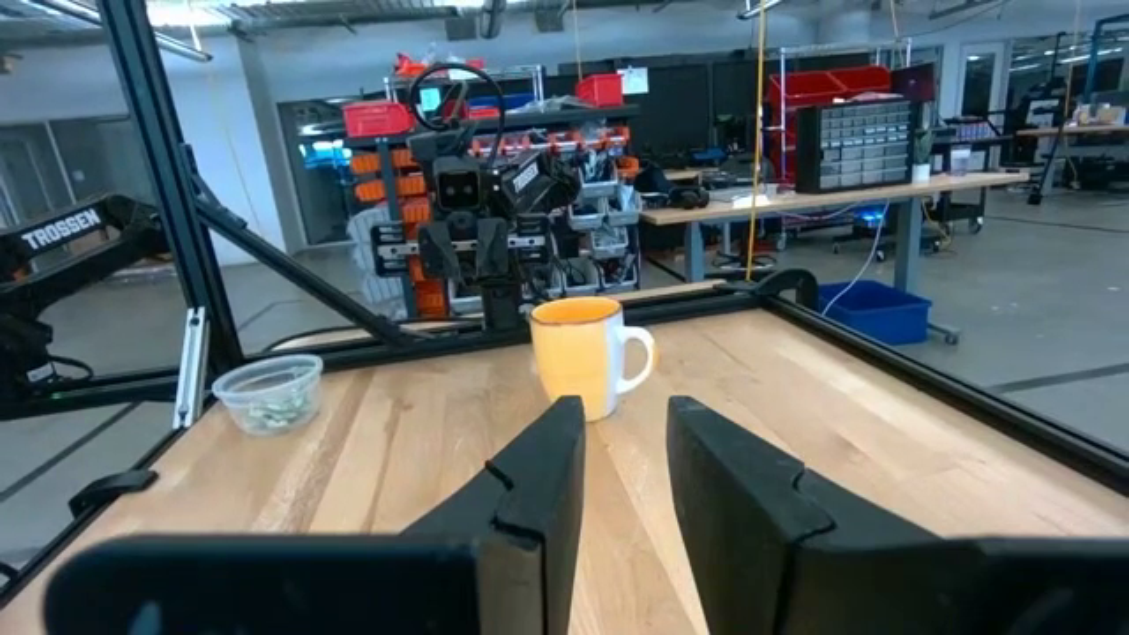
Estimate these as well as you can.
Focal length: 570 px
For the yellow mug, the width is 11.4 cm.
